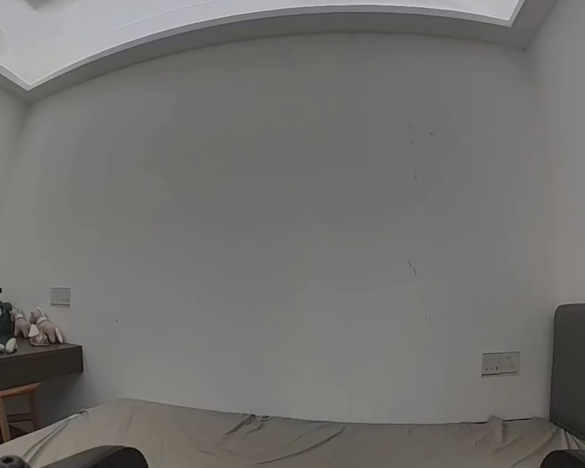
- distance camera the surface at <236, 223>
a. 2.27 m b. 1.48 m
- b. 1.48 m
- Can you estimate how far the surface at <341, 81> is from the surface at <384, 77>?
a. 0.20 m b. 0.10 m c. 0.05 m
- a. 0.20 m
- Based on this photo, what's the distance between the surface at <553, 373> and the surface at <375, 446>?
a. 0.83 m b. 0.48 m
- a. 0.83 m
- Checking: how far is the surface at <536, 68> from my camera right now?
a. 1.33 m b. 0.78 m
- a. 1.33 m
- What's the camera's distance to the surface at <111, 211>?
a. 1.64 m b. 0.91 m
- a. 1.64 m
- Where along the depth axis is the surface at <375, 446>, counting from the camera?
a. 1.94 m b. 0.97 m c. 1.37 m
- b. 0.97 m
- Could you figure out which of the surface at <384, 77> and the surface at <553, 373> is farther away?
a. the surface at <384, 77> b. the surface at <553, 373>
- a. the surface at <384, 77>
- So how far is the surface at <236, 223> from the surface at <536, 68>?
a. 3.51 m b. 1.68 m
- b. 1.68 m
